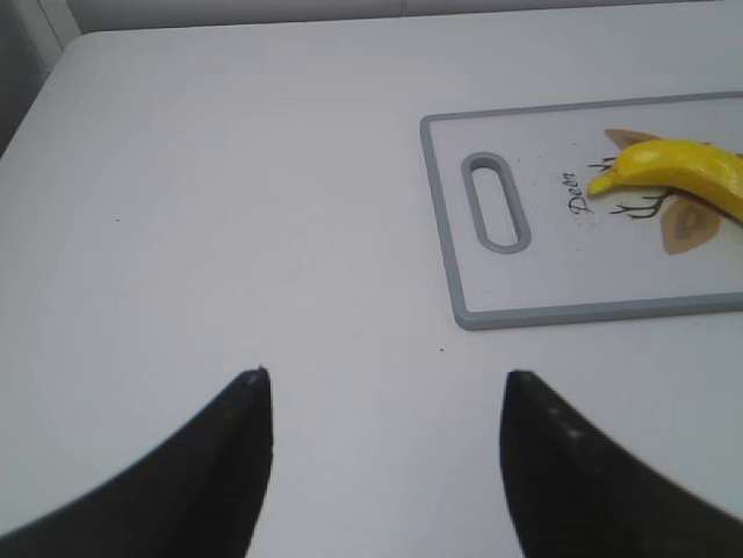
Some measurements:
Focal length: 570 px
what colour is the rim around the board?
grey
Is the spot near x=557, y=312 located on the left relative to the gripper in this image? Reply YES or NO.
NO
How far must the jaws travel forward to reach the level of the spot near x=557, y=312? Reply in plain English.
Still 24.9cm.
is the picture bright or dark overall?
bright and evenly lit
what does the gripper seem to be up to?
maybe moving the fruit on or off the board
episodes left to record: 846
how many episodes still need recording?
there are 846 episodes left to record.
